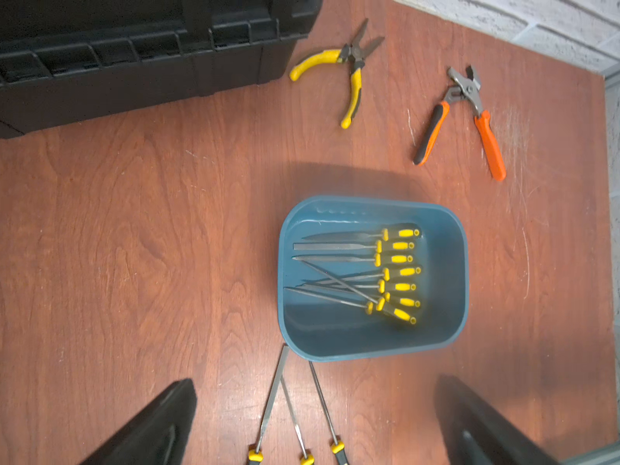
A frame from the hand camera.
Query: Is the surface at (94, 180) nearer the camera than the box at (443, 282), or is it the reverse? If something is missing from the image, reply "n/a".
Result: the surface at (94, 180)
